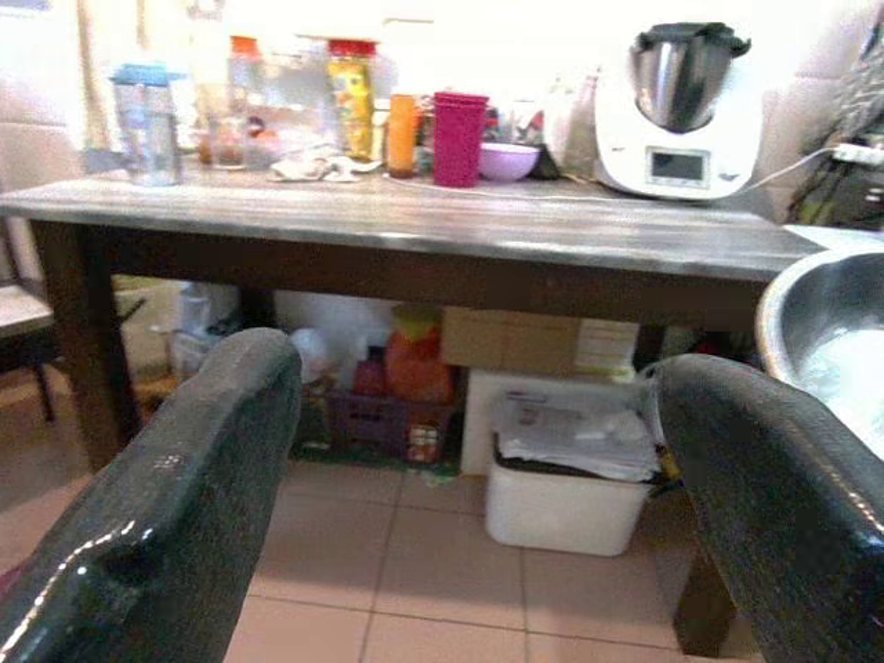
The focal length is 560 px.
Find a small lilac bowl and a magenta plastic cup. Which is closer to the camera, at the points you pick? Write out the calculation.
Small lilac bowl: at (504, 162), depth: about 106.4 cm
Magenta plastic cup: at (459, 113), depth: about 93.7 cm
Depths: 93.7 < 106.4
Closer: magenta plastic cup
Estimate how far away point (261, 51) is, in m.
1.050
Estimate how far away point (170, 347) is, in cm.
113.2
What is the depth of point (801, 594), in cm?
6.6
